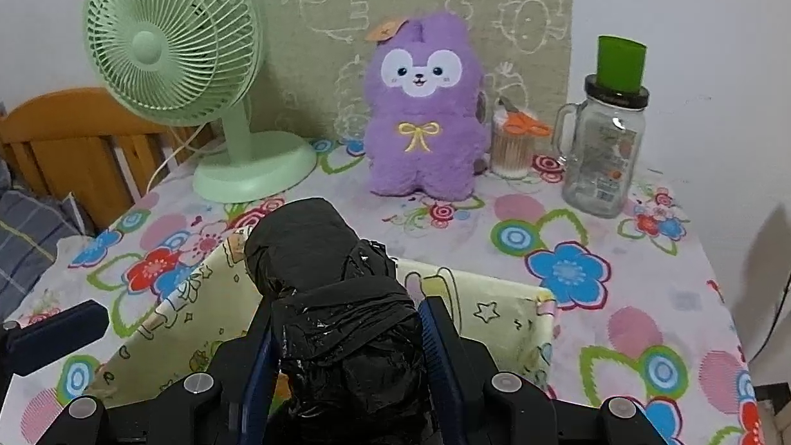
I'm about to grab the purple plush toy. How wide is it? 117 mm
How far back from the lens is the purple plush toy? 404 mm
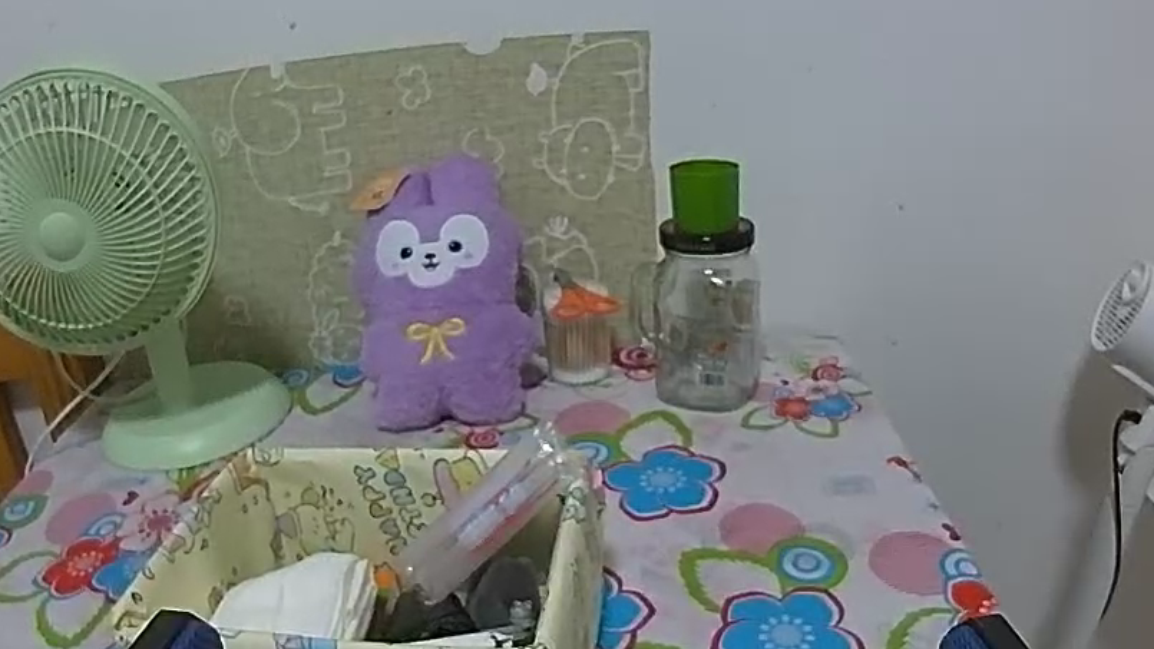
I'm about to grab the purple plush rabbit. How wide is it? 126 mm
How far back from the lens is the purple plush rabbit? 675 mm
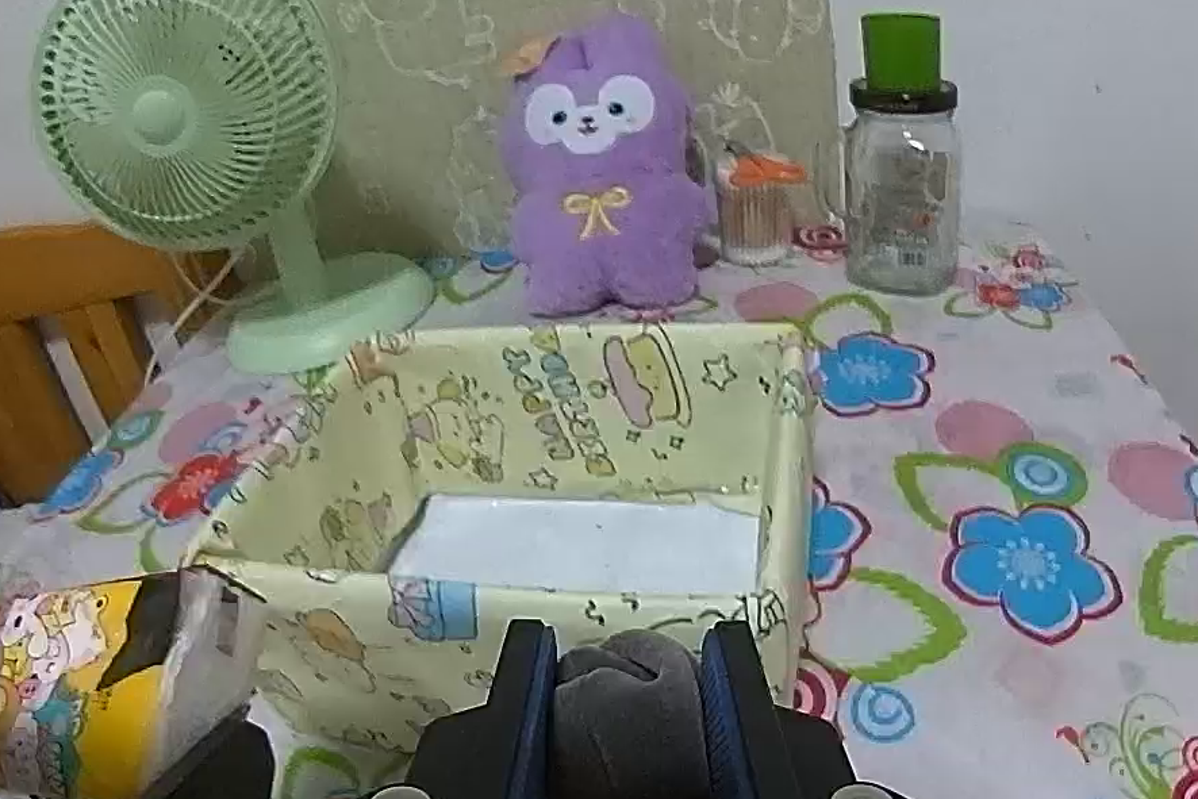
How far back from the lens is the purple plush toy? 537 mm
